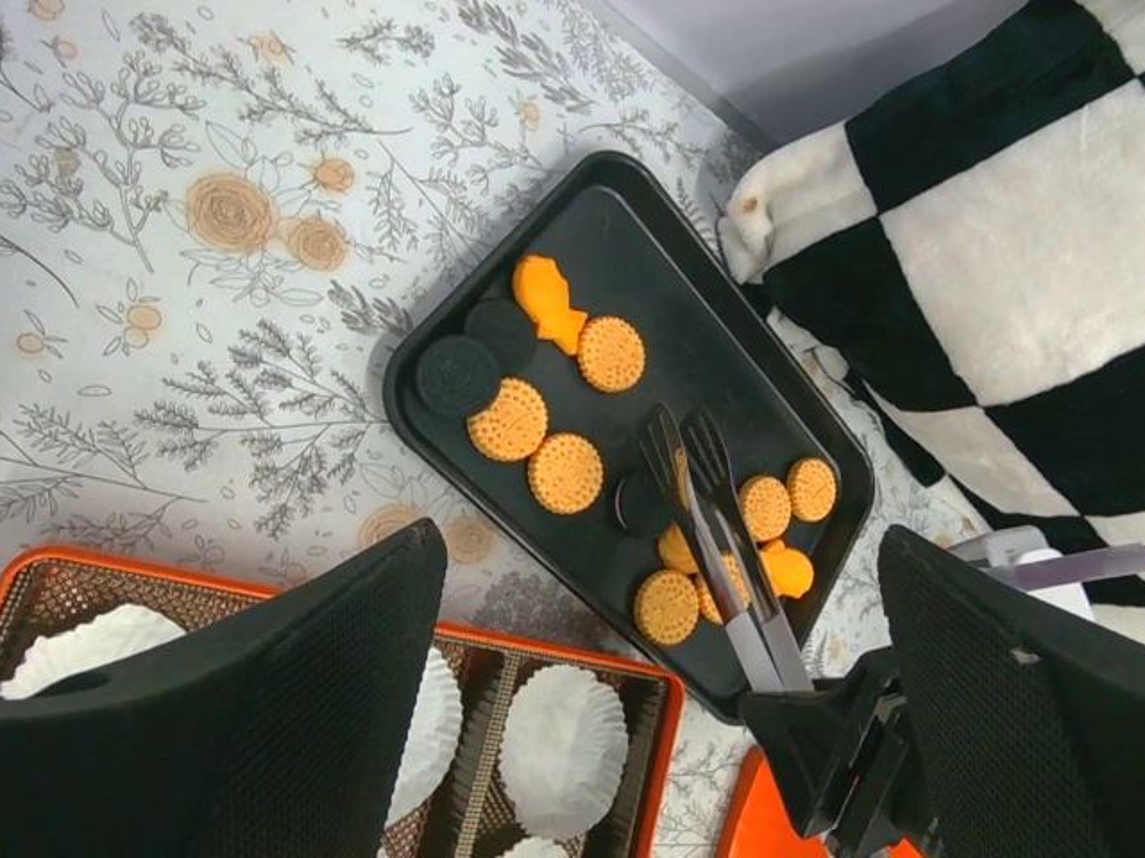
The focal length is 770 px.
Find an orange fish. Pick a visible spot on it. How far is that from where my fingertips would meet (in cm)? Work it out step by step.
Where the fingertips would meet: pixel (663, 534), depth ≈ 14.9 cm
Orange fish: pixel (541, 294), depth ≈ 45.5 cm
Ahead = object depth - fingertip depth = 45.5 - 14.9 = 30.6 cm
Right of the fingertips ≈ -7.7 cm
Down from the fingertips ≈ -10.4 cm
Distance = √(ahead² + right² + down²) = √(30.6² + (-7.7)² + (-10.4)²) = 33.2 cm
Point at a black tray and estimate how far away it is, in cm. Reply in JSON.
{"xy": [610, 227], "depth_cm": 50.6}
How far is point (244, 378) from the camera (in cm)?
37.1
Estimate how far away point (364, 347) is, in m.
0.41
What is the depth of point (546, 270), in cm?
45.7
